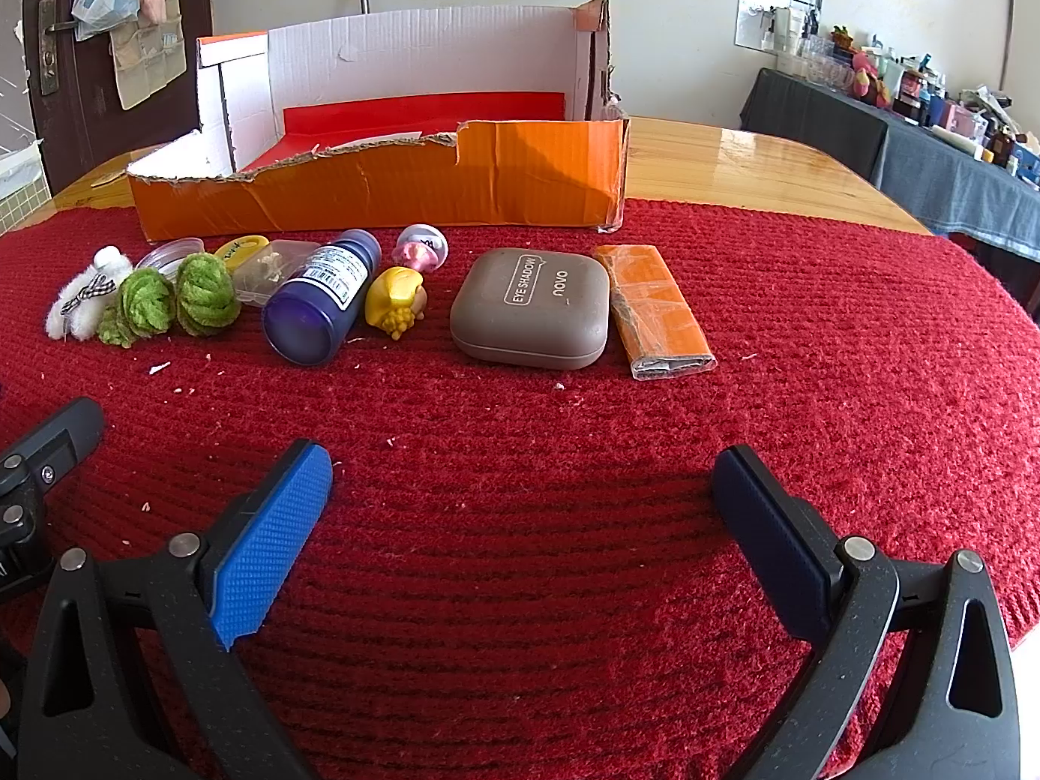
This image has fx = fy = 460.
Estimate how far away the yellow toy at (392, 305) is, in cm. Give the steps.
True span: about 2.3 cm
Edge pixels: (379, 329), (414, 270)
Span in the image = sqrt((414 - 379)^2 + (329 - 270)^2) = 69 px
Depth = focal length * true span / span in the image = 460 * 2.3 / 69 = 15.3 cm
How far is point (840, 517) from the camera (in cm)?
10.4
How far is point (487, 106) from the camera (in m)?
0.371
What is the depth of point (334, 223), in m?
0.210
